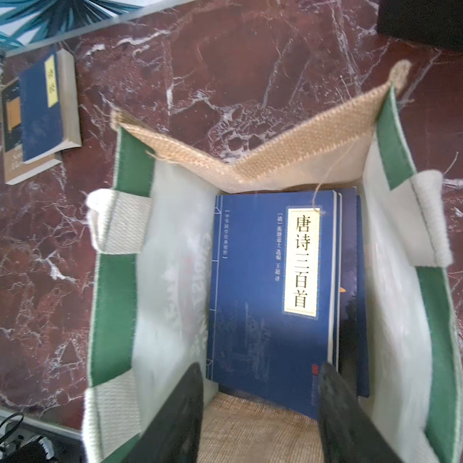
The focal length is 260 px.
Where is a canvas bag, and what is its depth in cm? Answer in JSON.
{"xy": [150, 216], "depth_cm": 18.8}
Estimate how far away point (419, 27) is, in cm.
31.3
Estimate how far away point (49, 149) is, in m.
0.495
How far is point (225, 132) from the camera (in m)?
0.414
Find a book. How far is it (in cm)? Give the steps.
Pixel: (49, 110)
Edge pixels: (44, 57), (52, 154)
Apparent size = √((52 - 44)² + (154 - 57)²) = 97 px
Actual size ≈ 18.9 cm
Distance from the camera = focal length × actual size / apparent size = 260 × 18.9 / 97 = 50.7 cm
